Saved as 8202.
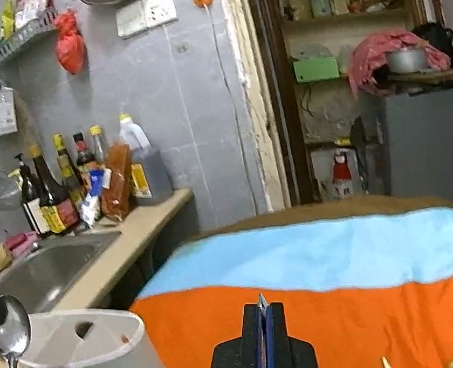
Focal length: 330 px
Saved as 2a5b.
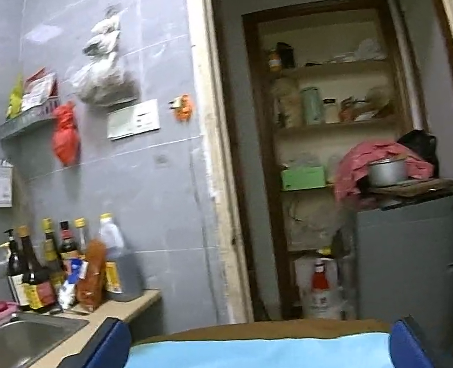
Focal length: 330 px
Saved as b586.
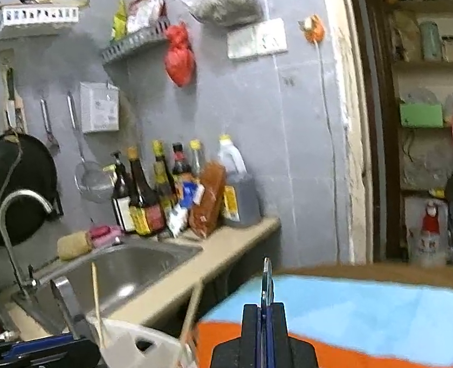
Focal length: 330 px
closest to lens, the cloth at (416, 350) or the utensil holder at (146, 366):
the utensil holder
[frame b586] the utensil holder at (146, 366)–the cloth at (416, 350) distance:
0.337 m
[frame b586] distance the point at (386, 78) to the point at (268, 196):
1.283 m
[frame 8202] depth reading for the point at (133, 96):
0.880 m
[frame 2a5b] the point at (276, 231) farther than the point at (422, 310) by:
1.026 m
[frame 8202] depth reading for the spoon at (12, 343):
0.179 m
